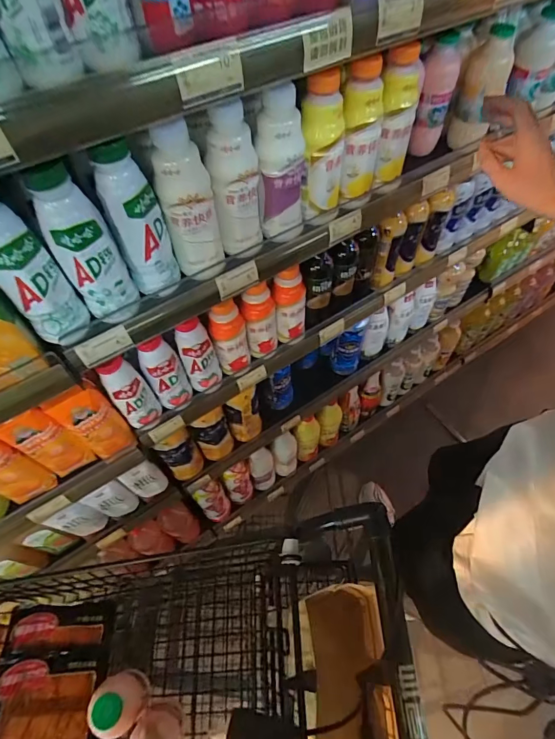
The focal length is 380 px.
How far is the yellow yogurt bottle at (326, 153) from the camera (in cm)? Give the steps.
Endpoints: (323, 70), (323, 214)
Actual size ≈ 19.4 cm
Size in the image = 214 − 70 = 144 px
Depth = focal length × actual size / size in the image = 380 × 19.4 / 144 = 51.2 cm
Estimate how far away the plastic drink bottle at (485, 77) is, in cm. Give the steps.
Endpoints: (502, 21), (463, 147)
Actual size ≈ 21.7 cm
Size in the image = √((502 − 463)² + (147 − 21)²) = 132 px
Depth = focal length × actual size / size in the image = 380 × 21.7 / 132 = 62.5 cm
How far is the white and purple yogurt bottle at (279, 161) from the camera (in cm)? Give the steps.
Endpoints: (274, 87), (288, 238)
Actual size ≈ 20.0 cm
Size in the image = √((288 − 274)² + (238 − 87)²) = 152 px
Depth = focal length × actual size / size in the image = 380 × 20.0 / 152 = 50.0 cm
